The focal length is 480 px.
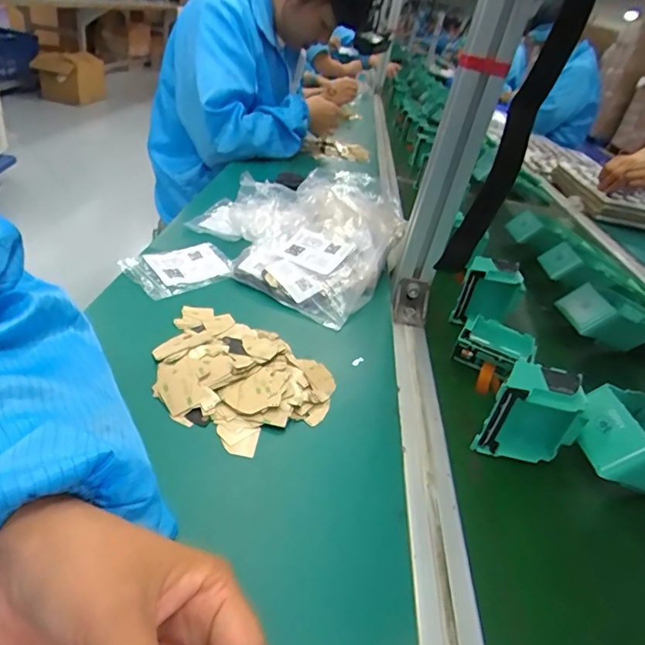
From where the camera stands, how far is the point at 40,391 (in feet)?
0.919

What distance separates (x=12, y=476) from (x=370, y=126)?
1601 millimetres

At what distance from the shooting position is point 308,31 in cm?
98.4

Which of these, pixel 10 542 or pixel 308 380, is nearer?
pixel 10 542

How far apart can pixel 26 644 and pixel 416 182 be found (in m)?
0.984

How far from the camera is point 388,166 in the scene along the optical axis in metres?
1.145

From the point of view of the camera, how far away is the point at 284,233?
0.596 metres

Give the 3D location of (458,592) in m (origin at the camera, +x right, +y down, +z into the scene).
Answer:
(0.082, 0.163, 0.290)

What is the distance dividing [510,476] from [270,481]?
197 mm

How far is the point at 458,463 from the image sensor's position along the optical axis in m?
0.393

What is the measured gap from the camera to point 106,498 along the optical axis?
8.93 inches

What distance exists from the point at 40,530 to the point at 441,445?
289 millimetres

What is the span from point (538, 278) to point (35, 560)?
713 mm

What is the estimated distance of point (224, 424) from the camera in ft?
1.196

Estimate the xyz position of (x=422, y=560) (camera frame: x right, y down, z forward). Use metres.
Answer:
(0.063, 0.150, 0.303)

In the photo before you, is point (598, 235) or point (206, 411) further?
point (598, 235)

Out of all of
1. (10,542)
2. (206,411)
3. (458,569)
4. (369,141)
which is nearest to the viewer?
(10,542)

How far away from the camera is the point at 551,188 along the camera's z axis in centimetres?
126.7

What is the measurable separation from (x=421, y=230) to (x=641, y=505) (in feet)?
1.045

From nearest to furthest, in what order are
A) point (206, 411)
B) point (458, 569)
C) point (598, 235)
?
point (458, 569)
point (206, 411)
point (598, 235)

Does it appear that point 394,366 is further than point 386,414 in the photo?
Yes

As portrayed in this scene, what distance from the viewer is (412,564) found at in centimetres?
30.0

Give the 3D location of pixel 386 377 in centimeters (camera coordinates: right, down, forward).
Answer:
(6.0, 5.2, 45.0)
